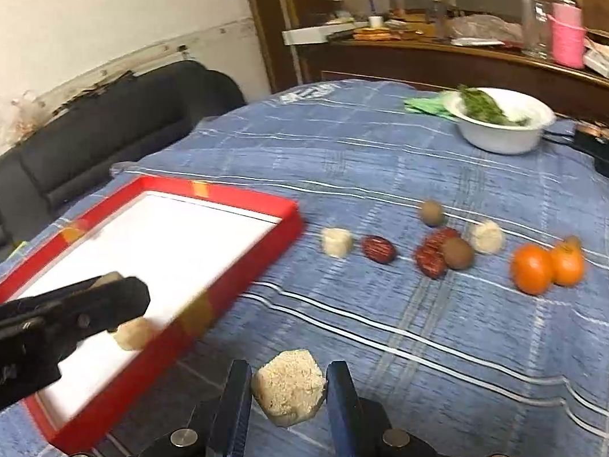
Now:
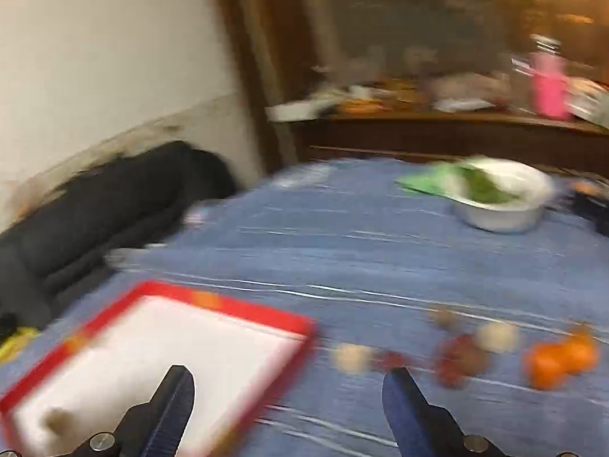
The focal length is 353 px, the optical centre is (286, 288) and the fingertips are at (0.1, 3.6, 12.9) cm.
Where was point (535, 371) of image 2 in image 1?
[520, 274]
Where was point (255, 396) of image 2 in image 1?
[236, 272]
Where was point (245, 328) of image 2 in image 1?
[235, 215]
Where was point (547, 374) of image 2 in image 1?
[532, 278]
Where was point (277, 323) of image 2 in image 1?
[267, 210]
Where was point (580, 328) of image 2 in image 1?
[571, 244]
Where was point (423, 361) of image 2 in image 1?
[406, 251]
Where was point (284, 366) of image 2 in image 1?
[268, 247]
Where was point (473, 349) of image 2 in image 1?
[458, 245]
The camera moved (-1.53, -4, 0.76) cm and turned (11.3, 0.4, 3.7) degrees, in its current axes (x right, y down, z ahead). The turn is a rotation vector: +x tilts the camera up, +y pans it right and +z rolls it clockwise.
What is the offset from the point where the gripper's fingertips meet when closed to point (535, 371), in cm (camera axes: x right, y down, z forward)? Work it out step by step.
In image 1: (520, 274)
Lens distortion: too large to triangulate
Depth by eye ~ 19.6 cm
Right of the camera ~ 17.4 cm
Down from the camera ~ 5.8 cm
From the fingertips = (right, down, depth) - fingertips = (17.4, 5.8, 19.6) - (0.1, 3.6, 12.9) = (17.3, 2.2, 6.7) cm
Between the fingers? no
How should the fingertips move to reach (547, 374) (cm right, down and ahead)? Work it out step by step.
In image 1: (532, 278)
Lens distortion: too large to triangulate
Depth by eye ~ 18.7 cm
Right of the camera ~ 17.9 cm
Down from the camera ~ 5.9 cm
From the fingertips = (right, down, depth) - fingertips = (17.9, 5.9, 18.7) - (0.1, 3.6, 12.9) = (17.8, 2.3, 5.8) cm
Between the fingers? no
